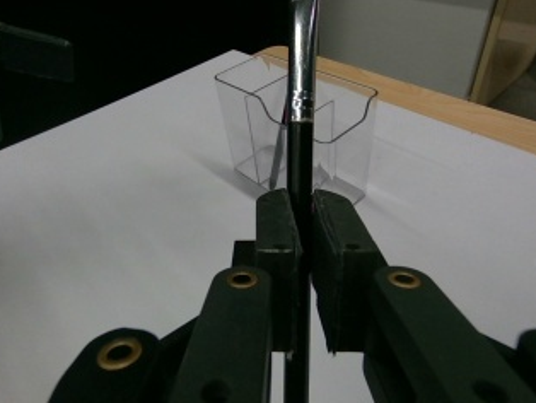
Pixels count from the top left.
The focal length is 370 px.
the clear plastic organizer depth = 290 millimetres
